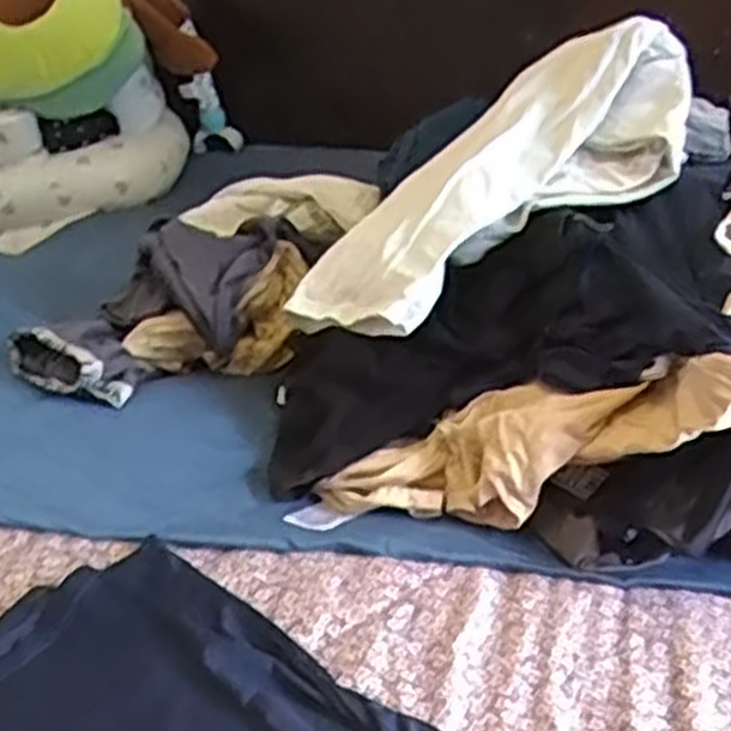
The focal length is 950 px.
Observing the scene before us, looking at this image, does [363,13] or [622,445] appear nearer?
[622,445]

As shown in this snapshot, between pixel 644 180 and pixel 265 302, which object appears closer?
pixel 644 180

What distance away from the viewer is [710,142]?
93.8cm

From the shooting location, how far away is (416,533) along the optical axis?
0.792m

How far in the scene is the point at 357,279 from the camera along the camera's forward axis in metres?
0.863

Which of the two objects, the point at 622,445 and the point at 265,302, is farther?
the point at 265,302

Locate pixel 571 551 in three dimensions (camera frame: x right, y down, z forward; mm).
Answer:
(170, 154, 772)

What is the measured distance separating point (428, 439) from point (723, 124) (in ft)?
1.426

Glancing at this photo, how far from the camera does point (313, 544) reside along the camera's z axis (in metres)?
0.788

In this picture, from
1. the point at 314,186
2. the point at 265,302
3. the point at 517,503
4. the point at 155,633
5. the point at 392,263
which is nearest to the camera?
the point at 155,633

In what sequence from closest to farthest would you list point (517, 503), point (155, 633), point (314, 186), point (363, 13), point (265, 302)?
point (155, 633), point (517, 503), point (265, 302), point (314, 186), point (363, 13)

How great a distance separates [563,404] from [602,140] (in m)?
0.288

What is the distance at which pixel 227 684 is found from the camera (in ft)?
2.136

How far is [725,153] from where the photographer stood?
3.132 ft

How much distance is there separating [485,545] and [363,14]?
1373 millimetres

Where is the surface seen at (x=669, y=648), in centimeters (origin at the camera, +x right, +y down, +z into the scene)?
(22.6, 21.1, 68.5)

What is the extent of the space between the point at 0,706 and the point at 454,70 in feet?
5.032

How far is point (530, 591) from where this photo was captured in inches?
29.43

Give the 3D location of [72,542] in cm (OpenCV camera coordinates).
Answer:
(-24.4, 14.8, 80.8)

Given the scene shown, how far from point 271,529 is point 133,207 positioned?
0.964 m

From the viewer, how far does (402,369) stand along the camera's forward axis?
0.836m

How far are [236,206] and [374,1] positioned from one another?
69.4 centimetres

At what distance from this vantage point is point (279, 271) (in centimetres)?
102.8
